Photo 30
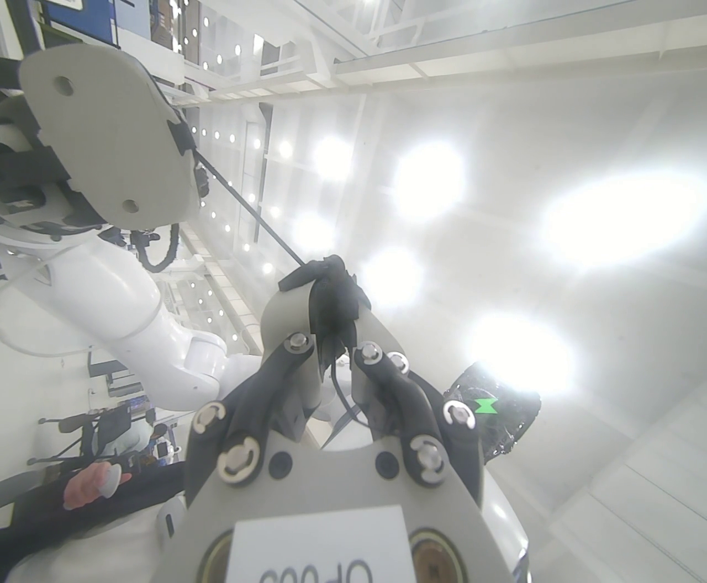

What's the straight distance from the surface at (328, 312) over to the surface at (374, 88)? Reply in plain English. In the real scene, the surface at (328, 312) and the surface at (374, 88) are separated by 578 cm, point to point.
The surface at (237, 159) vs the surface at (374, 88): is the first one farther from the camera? yes
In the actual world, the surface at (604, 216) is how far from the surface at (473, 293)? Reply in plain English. The real-world distance between the surface at (604, 216) and the surface at (473, 293) is approximately 188 cm.
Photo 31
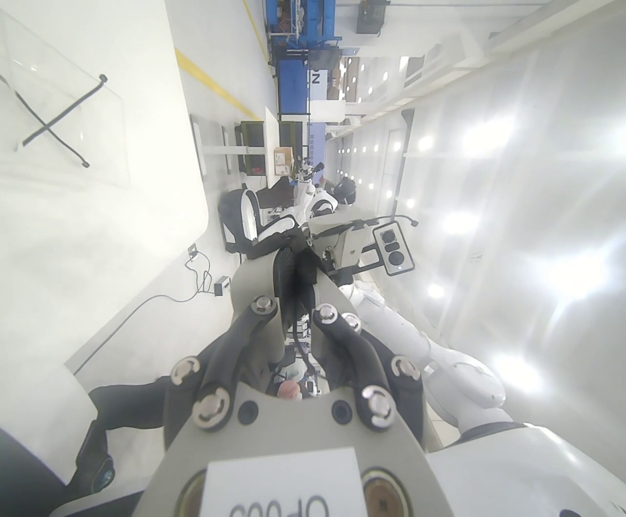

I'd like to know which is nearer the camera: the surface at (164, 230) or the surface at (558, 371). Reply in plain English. The nearer to the camera, of the surface at (164, 230) and the surface at (558, 371), is the surface at (164, 230).
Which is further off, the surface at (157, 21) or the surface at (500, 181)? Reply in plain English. Between the surface at (500, 181) and the surface at (157, 21), the one that lies farther from the camera is the surface at (500, 181).
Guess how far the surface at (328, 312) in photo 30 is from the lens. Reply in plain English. The distance from the camera to the surface at (328, 312) in photo 30 is 12 cm.
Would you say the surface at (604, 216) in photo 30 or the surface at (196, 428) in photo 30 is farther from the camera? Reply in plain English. From the camera's viewpoint, the farther of the surface at (604, 216) in photo 30 and the surface at (196, 428) in photo 30 is the surface at (604, 216) in photo 30.
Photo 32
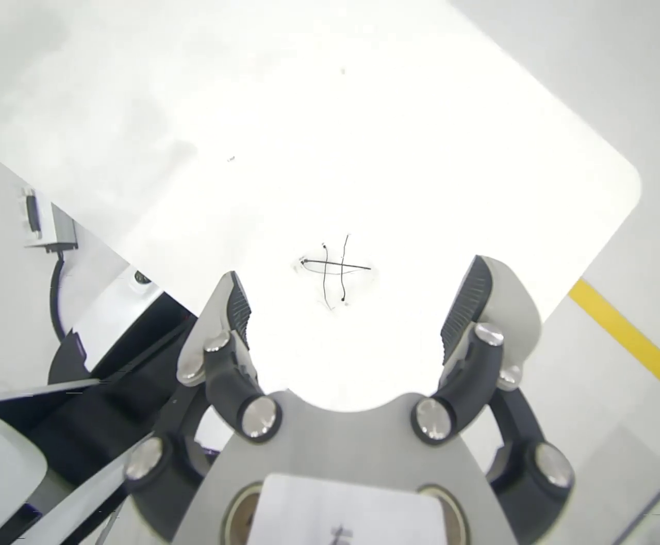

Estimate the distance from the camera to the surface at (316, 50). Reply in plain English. The camera's distance to the surface at (316, 50) comes out to 33 cm.
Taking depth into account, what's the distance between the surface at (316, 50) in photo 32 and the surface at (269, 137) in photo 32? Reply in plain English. A string stretched from the surface at (316, 50) in photo 32 to the surface at (269, 137) in photo 32 would measure 14 cm.
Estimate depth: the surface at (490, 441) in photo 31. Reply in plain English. The estimated depth of the surface at (490, 441) in photo 31 from the camera is 32 cm.
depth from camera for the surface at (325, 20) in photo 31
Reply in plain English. Seen from the camera, the surface at (325, 20) in photo 31 lies at a depth of 431 cm.
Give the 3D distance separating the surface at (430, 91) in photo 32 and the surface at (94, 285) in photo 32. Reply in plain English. The real-world distance between the surface at (430, 91) in photo 32 and the surface at (94, 285) in photo 32 is approximately 138 cm.
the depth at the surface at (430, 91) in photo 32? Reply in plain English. The surface at (430, 91) in photo 32 sits 34 cm from the camera.
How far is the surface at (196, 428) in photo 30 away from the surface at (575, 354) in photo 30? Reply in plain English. The straight-line distance between the surface at (196, 428) in photo 30 and the surface at (575, 354) in photo 30 is 530 cm.
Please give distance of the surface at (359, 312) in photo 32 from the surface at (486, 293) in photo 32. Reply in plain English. Straight-line distance, the surface at (359, 312) in photo 32 to the surface at (486, 293) in photo 32: 27 cm.
